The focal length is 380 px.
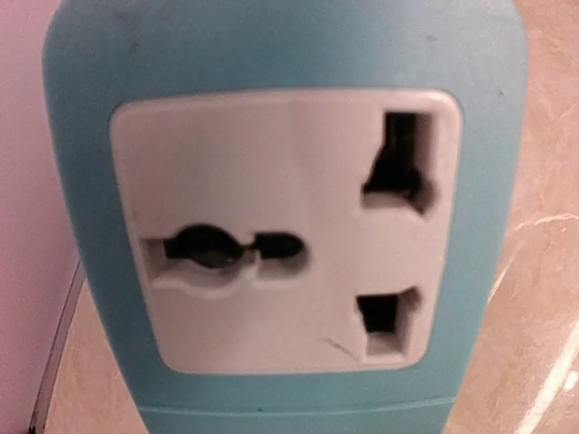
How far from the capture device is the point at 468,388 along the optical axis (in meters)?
0.287

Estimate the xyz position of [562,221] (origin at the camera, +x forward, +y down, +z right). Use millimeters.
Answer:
(282, 2, 246)

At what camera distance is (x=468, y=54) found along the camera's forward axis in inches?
1.58

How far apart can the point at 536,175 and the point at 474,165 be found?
0.324 metres

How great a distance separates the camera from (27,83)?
0.984ft

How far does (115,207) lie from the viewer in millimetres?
46

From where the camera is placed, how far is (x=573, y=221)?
279mm

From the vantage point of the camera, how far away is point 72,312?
44.1 centimetres

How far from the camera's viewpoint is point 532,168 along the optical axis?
11.74 inches

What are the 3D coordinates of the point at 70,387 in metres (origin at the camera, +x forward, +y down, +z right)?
(0.425, 0.230, -0.303)

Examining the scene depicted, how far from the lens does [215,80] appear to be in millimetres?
41

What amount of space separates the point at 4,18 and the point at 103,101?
1.168 ft

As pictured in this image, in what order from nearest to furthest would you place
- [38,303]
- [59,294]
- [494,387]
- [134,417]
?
[494,387] → [134,417] → [38,303] → [59,294]

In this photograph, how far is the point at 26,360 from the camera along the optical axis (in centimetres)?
42.1

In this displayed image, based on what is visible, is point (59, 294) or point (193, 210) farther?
point (59, 294)

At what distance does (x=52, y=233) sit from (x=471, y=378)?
1.584ft

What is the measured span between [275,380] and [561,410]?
355 mm

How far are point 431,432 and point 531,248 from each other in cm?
29.7

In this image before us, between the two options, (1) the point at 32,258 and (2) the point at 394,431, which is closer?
(2) the point at 394,431

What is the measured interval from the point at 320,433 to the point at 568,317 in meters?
0.326

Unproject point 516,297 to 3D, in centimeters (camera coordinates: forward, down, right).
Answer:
(28.7, 6.8, 19.9)

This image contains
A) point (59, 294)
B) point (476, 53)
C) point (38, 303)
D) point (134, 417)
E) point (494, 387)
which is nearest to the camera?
point (476, 53)
